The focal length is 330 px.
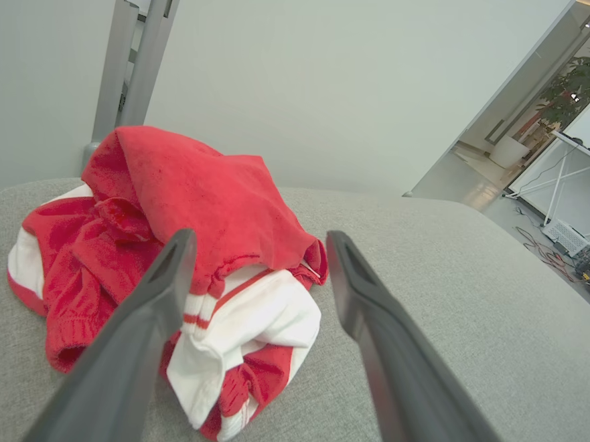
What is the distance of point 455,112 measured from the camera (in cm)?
103.5

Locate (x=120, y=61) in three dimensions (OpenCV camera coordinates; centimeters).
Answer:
(-26.8, -24.8, 46.6)

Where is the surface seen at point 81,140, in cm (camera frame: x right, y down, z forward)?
(-36.3, -13.9, 51.0)

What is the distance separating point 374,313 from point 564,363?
554 mm

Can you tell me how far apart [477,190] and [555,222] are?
24.97 inches

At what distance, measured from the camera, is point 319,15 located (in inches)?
23.17

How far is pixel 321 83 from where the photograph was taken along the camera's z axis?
700 mm

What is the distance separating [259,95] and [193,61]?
15.3 cm

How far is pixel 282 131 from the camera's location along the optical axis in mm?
738

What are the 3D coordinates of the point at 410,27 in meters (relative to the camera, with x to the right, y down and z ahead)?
(0.246, -0.413, 0.719)

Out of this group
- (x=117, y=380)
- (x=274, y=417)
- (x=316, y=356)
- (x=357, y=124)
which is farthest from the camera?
(x=357, y=124)

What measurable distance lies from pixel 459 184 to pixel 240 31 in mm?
2951

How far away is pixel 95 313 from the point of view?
0.162 metres

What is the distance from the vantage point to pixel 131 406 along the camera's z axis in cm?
6.0

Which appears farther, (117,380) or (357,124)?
(357,124)

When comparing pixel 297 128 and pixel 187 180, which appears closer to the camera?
pixel 187 180

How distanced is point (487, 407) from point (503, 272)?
375 mm

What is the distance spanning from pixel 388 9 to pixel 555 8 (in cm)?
60.0

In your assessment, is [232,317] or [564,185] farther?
[564,185]

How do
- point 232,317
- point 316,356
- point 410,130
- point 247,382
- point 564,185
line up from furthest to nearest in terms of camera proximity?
point 564,185
point 410,130
point 316,356
point 247,382
point 232,317

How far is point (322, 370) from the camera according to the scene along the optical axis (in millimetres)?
251

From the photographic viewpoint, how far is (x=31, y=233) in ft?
0.633

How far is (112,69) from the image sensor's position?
467mm
